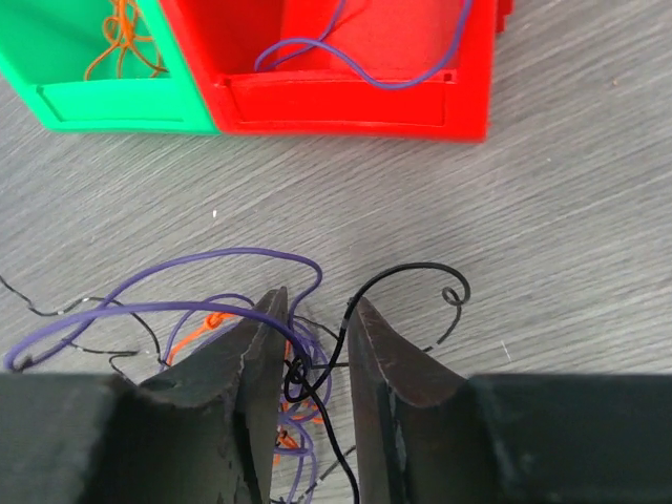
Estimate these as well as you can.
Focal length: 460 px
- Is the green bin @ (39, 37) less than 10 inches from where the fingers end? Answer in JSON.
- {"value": true}
